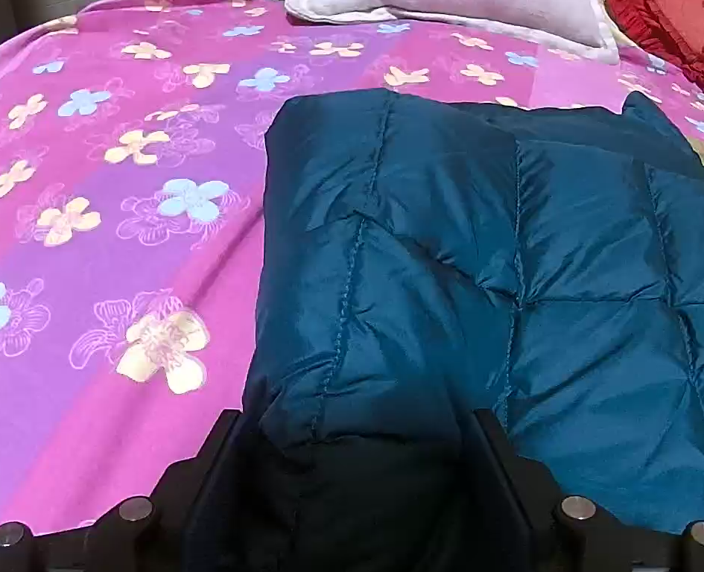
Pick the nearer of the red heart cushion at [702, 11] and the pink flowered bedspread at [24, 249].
The pink flowered bedspread is the nearer one.
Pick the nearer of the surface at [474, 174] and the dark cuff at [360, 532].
The dark cuff at [360, 532] is the nearer one.
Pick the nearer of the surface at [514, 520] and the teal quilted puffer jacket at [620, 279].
The surface at [514, 520] is the nearer one.
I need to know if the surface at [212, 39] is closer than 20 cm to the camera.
no
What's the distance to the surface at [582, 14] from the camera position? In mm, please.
It's about 451 mm away.
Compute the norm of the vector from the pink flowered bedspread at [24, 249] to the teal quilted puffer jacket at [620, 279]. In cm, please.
26.2 cm
